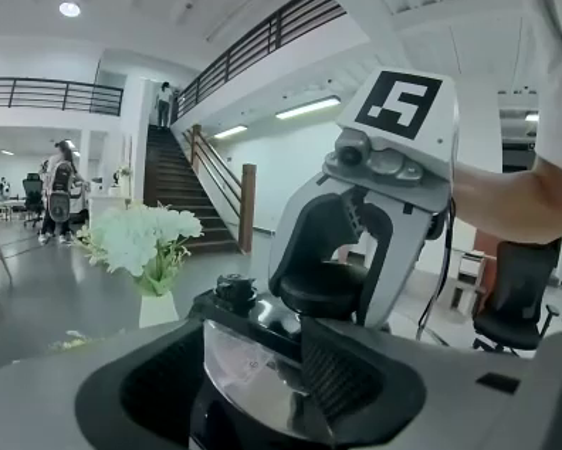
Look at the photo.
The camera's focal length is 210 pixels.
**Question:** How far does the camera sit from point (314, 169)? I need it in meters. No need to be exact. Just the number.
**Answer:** 3.6

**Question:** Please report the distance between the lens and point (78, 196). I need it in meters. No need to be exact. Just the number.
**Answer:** 3.1

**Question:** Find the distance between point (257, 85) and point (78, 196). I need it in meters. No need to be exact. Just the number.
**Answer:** 4.0

